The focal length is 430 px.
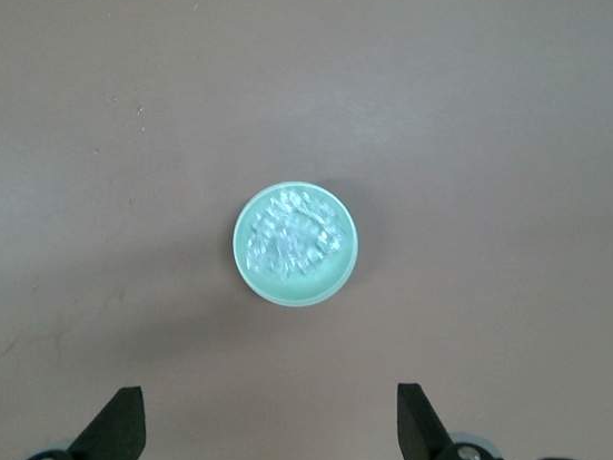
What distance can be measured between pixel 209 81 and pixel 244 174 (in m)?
0.111

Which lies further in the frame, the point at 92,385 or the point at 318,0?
the point at 92,385

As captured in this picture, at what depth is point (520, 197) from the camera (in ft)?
1.694

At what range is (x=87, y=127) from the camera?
48.9cm

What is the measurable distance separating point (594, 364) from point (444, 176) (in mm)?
313

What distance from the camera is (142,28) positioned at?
478 mm

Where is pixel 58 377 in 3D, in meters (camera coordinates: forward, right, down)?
(0.525, -0.310, 0.183)

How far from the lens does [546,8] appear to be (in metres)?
0.490

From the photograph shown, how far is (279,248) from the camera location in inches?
19.26

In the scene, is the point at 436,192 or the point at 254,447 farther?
the point at 254,447

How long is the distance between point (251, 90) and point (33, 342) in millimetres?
405

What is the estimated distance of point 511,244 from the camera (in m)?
0.523

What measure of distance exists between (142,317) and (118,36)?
1.073 ft

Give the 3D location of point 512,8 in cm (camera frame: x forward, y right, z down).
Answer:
(48.9, 23.2, -25.0)

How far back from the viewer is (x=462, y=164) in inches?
20.04

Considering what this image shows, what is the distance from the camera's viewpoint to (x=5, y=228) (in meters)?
0.500

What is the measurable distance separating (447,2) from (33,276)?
57.8cm

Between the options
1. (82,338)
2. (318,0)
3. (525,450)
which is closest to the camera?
(318,0)

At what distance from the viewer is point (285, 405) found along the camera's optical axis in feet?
1.771

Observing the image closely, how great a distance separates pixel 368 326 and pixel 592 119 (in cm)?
35.9

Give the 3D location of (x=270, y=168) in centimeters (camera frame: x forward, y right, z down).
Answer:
(50.2, -4.2, -7.1)

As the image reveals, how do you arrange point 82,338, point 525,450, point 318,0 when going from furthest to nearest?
point 525,450, point 82,338, point 318,0

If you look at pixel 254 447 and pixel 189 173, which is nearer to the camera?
pixel 189 173
